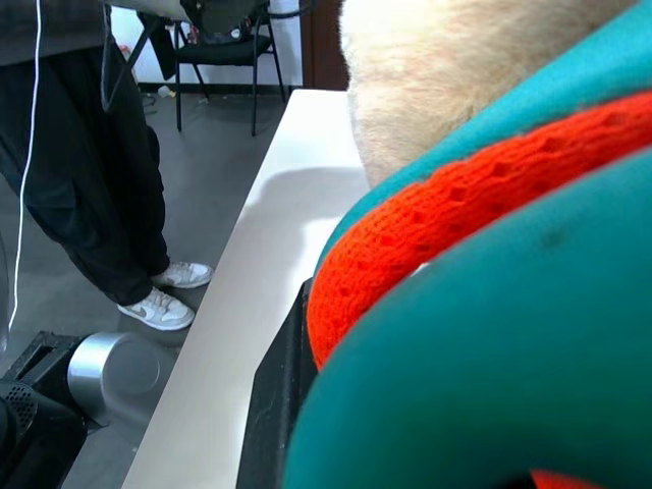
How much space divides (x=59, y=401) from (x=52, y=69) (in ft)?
2.09

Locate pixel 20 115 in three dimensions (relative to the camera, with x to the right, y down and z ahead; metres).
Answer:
(-0.522, -0.224, 0.690)

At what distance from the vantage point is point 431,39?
0.06 metres

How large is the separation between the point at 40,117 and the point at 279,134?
0.48 m

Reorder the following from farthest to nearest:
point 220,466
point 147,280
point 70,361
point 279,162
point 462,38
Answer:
1. point 147,280
2. point 279,162
3. point 70,361
4. point 220,466
5. point 462,38

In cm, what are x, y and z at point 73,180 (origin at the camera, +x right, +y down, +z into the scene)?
(-48.4, -12.4, 78.1)

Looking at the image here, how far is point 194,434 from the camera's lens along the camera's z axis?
230 mm

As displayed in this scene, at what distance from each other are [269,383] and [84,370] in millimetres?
317

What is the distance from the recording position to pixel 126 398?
0.34m

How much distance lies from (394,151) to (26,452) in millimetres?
322

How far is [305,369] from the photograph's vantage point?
0.07 metres

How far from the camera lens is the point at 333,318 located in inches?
2.38

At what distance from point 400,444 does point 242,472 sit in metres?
0.03

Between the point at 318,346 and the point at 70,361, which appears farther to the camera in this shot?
the point at 70,361

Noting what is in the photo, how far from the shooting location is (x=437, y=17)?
6.3 cm

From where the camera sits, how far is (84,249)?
875 mm

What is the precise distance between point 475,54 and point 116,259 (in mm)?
998

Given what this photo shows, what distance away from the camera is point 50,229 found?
0.84m

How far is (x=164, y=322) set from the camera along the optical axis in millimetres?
1039

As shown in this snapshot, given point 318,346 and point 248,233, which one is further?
point 248,233

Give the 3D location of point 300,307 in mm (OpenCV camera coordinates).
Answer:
(-4, 12, 75)

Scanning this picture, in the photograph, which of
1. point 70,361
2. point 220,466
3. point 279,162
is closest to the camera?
point 220,466

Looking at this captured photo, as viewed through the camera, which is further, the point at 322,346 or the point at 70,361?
the point at 70,361
